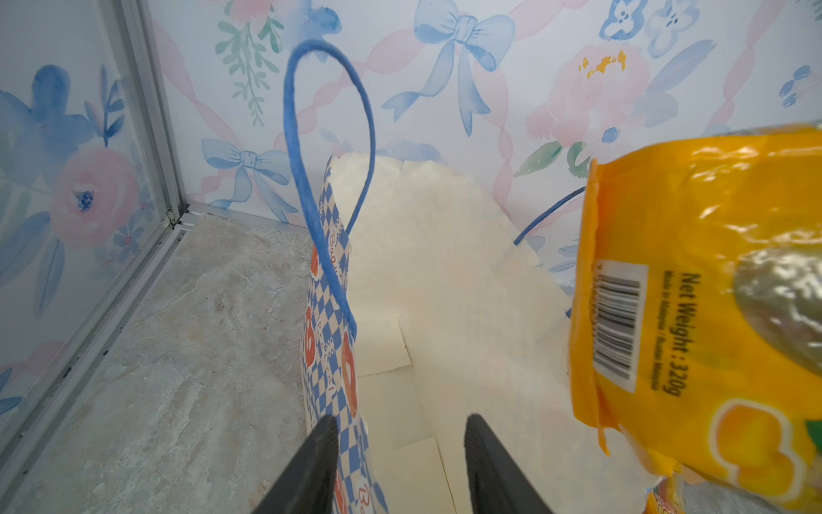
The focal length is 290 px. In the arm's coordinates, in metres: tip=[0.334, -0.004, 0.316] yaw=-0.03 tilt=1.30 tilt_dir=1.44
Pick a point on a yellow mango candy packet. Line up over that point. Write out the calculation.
Yellow mango candy packet: at (698, 311)
Where the gripper would land: (370, 463)
Offset right in the picture ≈ 0.073 m
Offset up in the picture ≈ 0.017 m
Picture right, in the arm's axes = (cos(yaw), sin(yaw)) = (cos(-0.03), sin(-0.03)) = (1.000, -0.030)
Picture up, in the arm's axes = (-sin(yaw), cos(yaw)) = (0.030, 1.000)
Move = offset right * picture right + offset up * picture up = 0.073 * (1.000, -0.030) + 0.017 * (0.030, 1.000) = (0.074, 0.015) m
Target = tip + move = (0.334, -0.004) + (0.074, 0.015) = (0.408, 0.011) m
Length of the move = sqrt(0.074^2 + 0.015^2) = 0.076 m
Lined up to begin with (within 0.02 m)? 0.076 >= 0.02, so no
